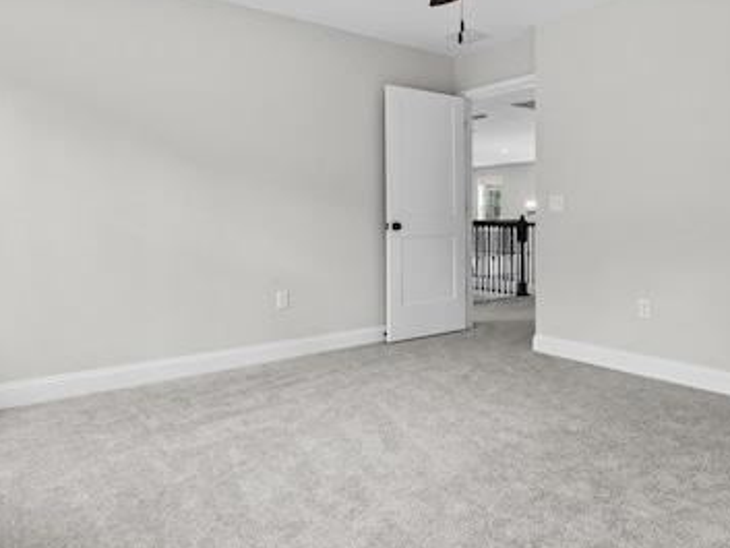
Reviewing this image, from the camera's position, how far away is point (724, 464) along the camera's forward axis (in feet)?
7.52

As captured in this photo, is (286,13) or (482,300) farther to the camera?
(482,300)

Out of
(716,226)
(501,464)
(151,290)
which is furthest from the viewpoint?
(151,290)

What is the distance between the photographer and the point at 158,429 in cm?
296

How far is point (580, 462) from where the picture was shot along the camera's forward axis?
7.78 feet

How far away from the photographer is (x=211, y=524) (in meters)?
2.07

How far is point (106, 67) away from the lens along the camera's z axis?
3.48 meters

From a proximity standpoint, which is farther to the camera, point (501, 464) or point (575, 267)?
point (575, 267)

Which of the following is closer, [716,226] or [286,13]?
[716,226]

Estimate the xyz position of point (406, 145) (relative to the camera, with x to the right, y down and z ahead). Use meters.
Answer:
(0.35, -1.04, 4.63)

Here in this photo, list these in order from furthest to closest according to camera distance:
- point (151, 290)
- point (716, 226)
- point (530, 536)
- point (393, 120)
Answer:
point (393, 120)
point (151, 290)
point (716, 226)
point (530, 536)

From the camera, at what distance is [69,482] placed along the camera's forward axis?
2.43 m

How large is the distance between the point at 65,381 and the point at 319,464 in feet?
5.84

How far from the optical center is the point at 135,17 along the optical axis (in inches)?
139

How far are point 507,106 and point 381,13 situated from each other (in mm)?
4098

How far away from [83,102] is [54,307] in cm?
115

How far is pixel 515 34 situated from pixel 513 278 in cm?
380

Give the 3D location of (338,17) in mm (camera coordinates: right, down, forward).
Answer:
(-180, -1847, 4094)

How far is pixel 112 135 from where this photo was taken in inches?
139

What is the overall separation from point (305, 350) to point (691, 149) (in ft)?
9.47

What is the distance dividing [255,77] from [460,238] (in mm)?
2147

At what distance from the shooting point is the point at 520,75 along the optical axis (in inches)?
176

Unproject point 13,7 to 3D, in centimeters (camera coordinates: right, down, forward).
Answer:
(-183, -142, 319)
